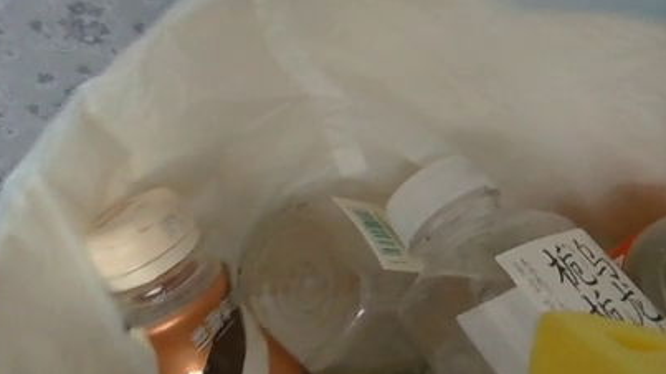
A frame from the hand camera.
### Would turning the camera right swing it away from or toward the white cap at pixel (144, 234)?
Away from

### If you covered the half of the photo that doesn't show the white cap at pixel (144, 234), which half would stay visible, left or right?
Left

